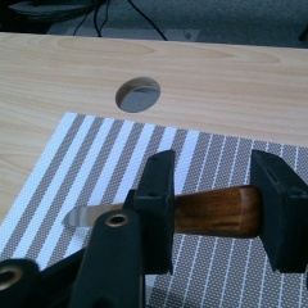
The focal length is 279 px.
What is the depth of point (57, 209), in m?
0.25
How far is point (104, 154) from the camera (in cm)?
26.8
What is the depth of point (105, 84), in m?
0.31
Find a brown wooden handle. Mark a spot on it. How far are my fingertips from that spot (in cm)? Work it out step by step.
Where the fingertips would meet: pixel (211, 175), depth ≈ 11.2 cm
Brown wooden handle: pixel (216, 212), depth ≈ 9.4 cm
Forward = object depth - fingertip depth = 9.4 - 11.2 = -1.8 cm
Right of the fingertips ≈ 0.0 cm
Down from the fingertips ≈ 1.1 cm
Straight-line distance = √(forward² + right² + down²) = √((-1.8)² + 0.0² + 1.1²) = 2.1 cm
